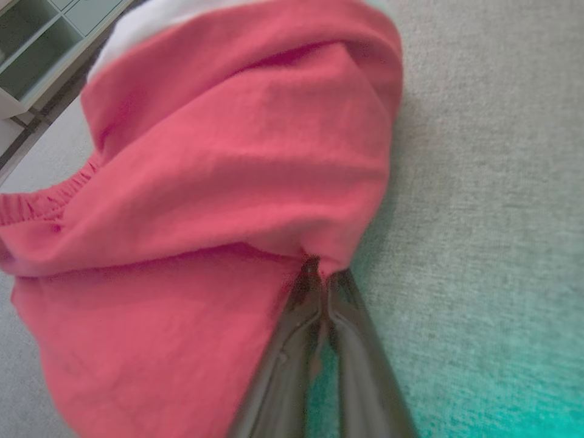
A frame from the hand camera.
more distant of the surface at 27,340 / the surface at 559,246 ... surface at 27,340
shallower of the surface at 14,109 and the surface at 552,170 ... surface at 552,170
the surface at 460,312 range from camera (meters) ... 0.074
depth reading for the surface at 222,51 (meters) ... 0.095
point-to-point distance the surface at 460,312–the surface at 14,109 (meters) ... 2.366
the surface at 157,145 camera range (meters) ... 0.095
